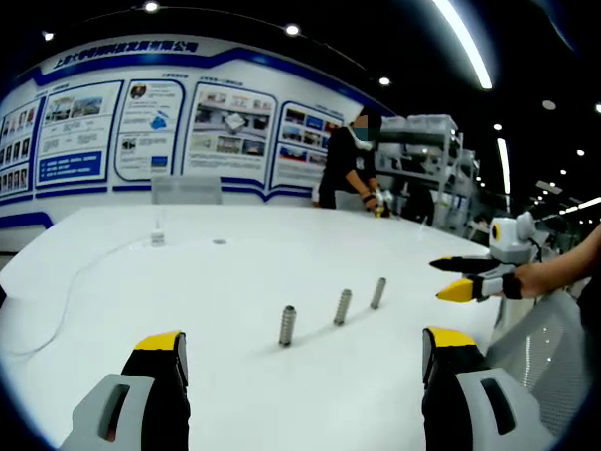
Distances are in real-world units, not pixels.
the spot at (314,82) → the spot at (405,138) length: 4.7 ft
the spot at (303,338) z distance from camera: 0.8 ft
viewer distance to the spot at (314,82): 7.6 ft
distance between the spot at (439,220) and the spot at (440,177): 1.6 ft
